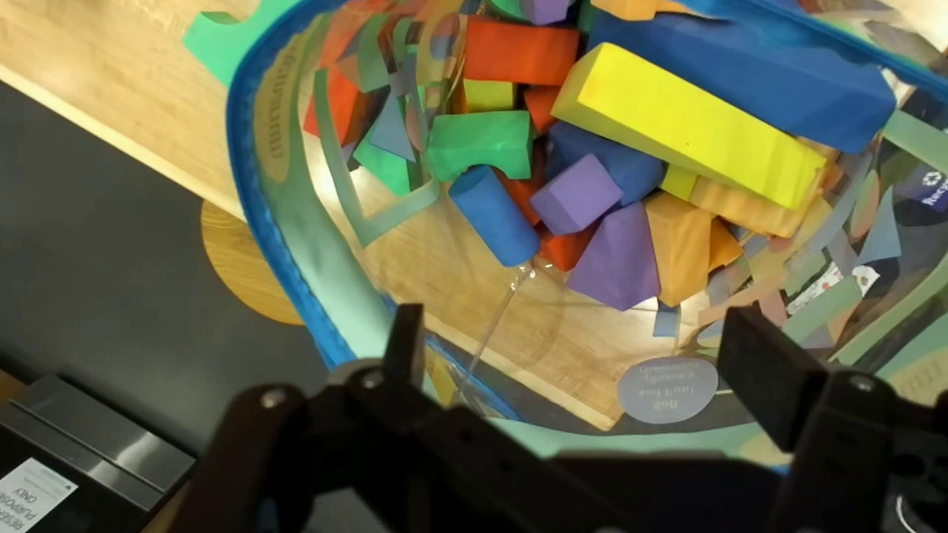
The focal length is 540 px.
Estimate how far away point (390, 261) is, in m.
0.565
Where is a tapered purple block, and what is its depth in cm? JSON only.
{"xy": [613, 276], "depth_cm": 40.0}
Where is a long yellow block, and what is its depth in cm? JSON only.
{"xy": [626, 101], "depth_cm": 31.1}
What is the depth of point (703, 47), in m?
0.310
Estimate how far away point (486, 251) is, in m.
0.530
